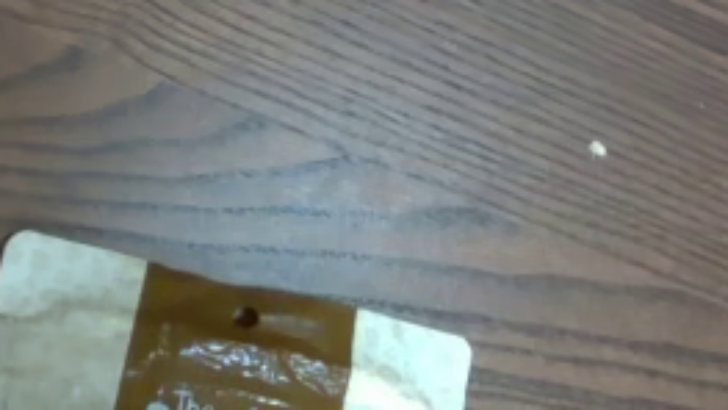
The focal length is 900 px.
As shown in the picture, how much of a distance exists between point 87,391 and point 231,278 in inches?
2.49

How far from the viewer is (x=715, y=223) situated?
1.145 ft

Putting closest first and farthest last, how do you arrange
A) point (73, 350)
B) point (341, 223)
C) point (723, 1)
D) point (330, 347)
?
point (73, 350) → point (330, 347) → point (341, 223) → point (723, 1)

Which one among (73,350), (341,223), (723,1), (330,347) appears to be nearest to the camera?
(73,350)

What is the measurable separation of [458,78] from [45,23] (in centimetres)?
13.8

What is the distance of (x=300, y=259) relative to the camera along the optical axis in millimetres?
301

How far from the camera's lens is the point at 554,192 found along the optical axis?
330 millimetres

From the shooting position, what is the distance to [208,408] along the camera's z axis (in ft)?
0.854

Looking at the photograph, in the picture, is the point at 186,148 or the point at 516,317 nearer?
the point at 186,148

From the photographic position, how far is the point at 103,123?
283 mm

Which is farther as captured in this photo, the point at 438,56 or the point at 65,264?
the point at 438,56

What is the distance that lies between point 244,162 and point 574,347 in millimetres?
133

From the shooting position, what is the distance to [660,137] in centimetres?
34.3

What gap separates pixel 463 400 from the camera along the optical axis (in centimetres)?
31.7

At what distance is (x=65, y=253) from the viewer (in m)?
0.268

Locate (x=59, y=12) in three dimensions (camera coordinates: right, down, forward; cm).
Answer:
(-9.6, -6.1, 28.0)

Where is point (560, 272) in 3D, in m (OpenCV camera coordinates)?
(0.066, 0.025, 0.330)

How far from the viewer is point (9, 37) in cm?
27.5

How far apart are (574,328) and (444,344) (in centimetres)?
5.3

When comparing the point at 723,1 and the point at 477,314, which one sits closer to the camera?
the point at 477,314

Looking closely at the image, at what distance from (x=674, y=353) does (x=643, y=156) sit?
71 mm

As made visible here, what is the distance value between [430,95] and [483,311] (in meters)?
0.076

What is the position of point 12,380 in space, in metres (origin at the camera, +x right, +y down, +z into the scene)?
(-0.104, 0.052, 0.251)
